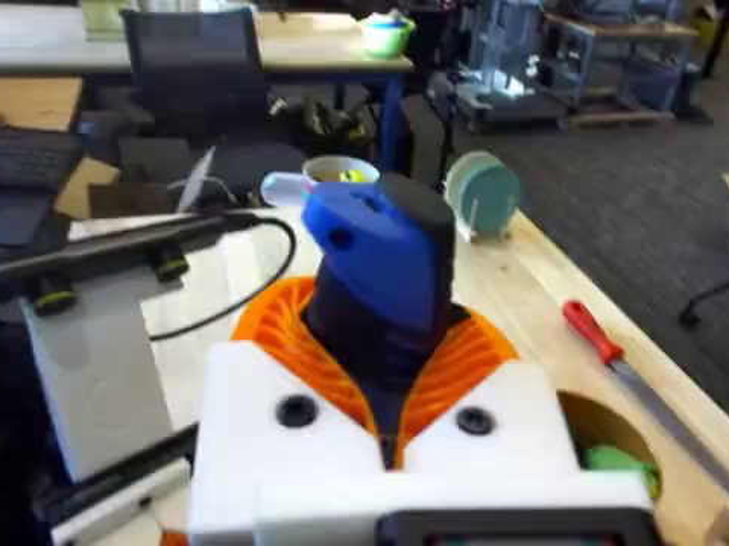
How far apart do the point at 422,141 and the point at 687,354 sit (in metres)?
1.742

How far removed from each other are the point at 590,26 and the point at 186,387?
354.5cm

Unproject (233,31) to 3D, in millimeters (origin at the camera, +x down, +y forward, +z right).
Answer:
(-796, 1823, -430)

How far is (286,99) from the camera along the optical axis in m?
2.307

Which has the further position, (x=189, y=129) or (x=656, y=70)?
(x=656, y=70)

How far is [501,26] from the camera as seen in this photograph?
10.897ft

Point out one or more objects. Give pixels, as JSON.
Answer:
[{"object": "blue screwdriver", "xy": [383, 273]}]

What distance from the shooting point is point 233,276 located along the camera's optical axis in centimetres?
79.1

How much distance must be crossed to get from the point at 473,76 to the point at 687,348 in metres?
2.347

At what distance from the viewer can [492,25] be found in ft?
11.074

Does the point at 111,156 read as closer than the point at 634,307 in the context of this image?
Yes

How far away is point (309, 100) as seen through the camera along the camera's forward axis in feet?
7.492

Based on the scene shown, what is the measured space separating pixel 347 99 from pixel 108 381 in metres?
2.800

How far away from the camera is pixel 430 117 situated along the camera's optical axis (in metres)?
3.358

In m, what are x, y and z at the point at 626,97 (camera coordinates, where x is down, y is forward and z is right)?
(-1.201, 3.729, 1.789)

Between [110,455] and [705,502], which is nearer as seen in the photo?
[110,455]

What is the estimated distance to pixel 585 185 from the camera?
2866 mm

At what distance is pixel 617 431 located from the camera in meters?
0.499
